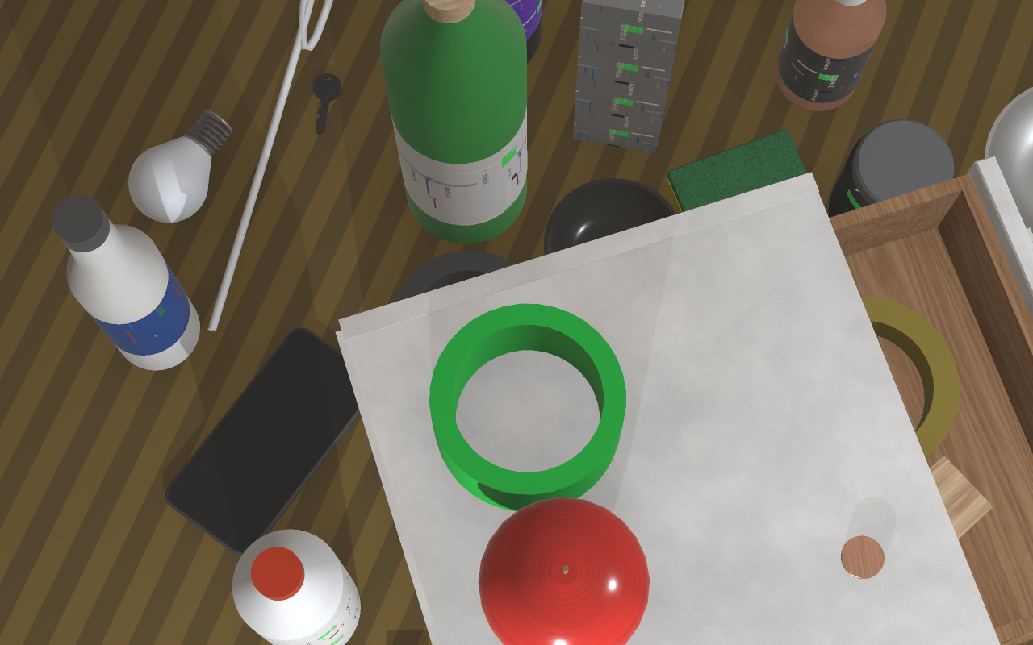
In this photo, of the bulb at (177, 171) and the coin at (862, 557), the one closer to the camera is the coin.
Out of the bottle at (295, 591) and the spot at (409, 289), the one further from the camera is the spot at (409, 289).
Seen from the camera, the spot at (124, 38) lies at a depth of 131 cm.
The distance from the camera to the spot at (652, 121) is 122 cm.
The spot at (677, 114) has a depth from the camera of 129 cm.
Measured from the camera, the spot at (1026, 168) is 127 cm away.
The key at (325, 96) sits 129 cm from the camera.
